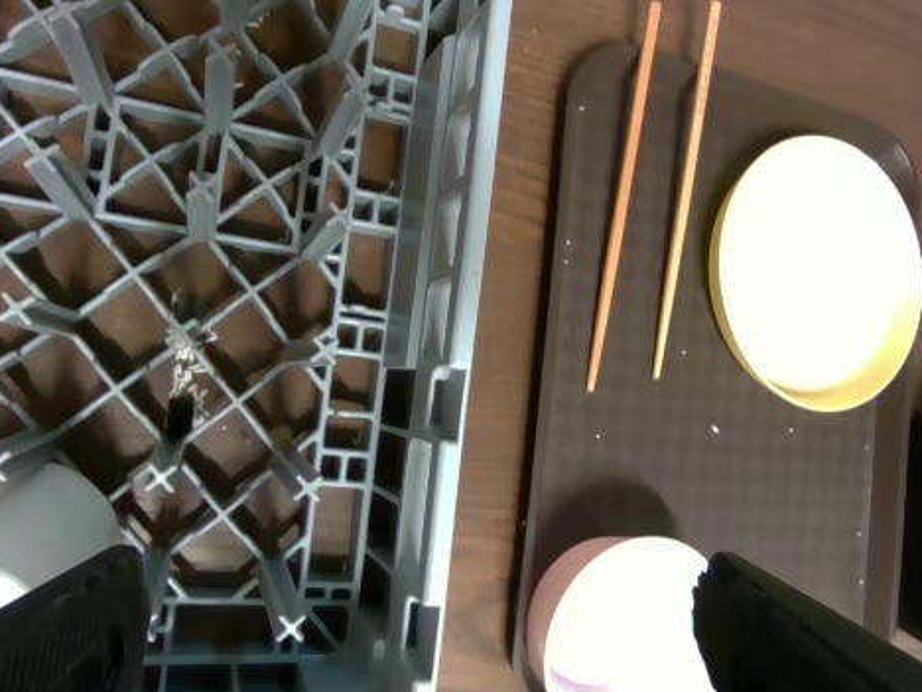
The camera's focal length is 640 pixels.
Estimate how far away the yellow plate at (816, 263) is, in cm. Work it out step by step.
True size ≈ 18.3 cm
Edge pixels: (816, 137), (816, 409)
Apparent size = 409 − 137 = 272 px
Depth = focal length × true size ÷ apparent size = 640 × 18.3 ÷ 272 = 43.1 cm
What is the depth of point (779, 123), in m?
0.437
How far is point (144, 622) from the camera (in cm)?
9.6
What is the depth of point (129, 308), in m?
0.306
